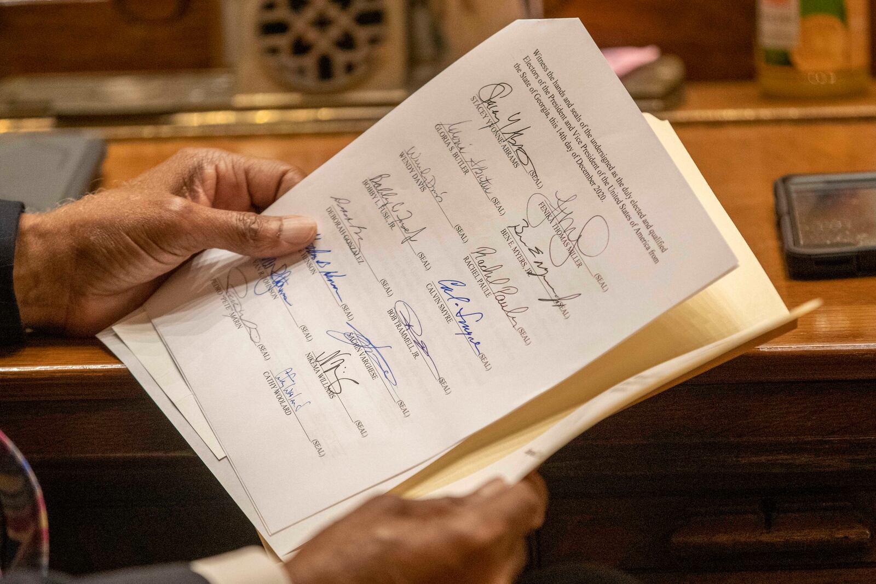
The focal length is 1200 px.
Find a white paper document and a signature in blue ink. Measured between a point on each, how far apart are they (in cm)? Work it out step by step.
White paper document: pixel (440, 273), depth ≈ 62.5 cm
Signature in blue ink: pixel (415, 334), depth ≈ 61.9 cm
Difference in the image plane ≈ 3.4 cm
Depth difference = 62.5 - 61.9 = 0.6 cm
Total distance = √(difference in the image plane² + depth difference²) = √(3.4² + 0.6²) = 3.5 cm
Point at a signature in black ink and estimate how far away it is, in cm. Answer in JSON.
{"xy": [506, 124], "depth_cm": 62.5}
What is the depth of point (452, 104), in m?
0.64
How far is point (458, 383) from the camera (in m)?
0.60
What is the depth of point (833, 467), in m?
0.64
